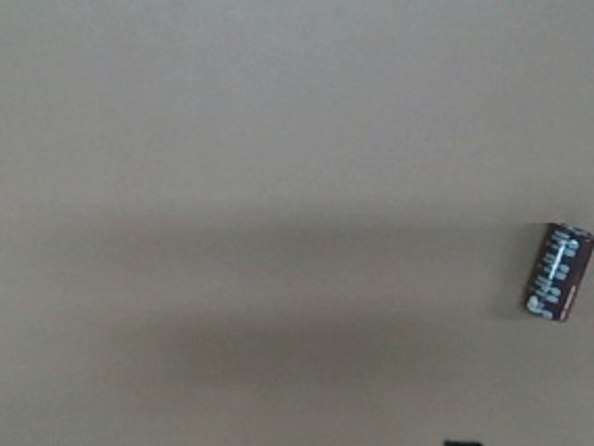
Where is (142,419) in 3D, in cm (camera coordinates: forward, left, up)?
(58.4, 11.1, -14.0)

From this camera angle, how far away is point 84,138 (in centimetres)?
54.2

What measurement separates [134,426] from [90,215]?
156 millimetres

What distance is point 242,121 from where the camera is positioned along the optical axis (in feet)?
1.779

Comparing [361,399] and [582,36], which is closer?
[582,36]

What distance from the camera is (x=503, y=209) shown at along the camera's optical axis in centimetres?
55.9

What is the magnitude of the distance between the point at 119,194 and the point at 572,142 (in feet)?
1.017

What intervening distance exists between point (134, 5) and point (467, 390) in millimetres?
354

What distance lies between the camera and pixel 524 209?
1.837 ft

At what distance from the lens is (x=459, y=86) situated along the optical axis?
1.776ft

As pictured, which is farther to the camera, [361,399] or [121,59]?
[361,399]

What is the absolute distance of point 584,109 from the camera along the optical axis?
1.793 feet

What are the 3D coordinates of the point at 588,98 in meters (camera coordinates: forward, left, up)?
(0.545, -0.196, 0.084)

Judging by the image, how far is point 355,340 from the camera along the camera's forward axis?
1.889 ft

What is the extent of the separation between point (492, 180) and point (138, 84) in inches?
9.81

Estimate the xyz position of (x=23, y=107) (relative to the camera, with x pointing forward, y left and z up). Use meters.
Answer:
(0.536, 0.185, 0.079)

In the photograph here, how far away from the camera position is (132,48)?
1.739ft

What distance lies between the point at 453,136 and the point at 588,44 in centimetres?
10.8

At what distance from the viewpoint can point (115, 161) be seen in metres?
0.545

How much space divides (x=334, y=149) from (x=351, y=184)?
0.088 feet

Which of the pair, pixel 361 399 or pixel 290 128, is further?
pixel 361 399
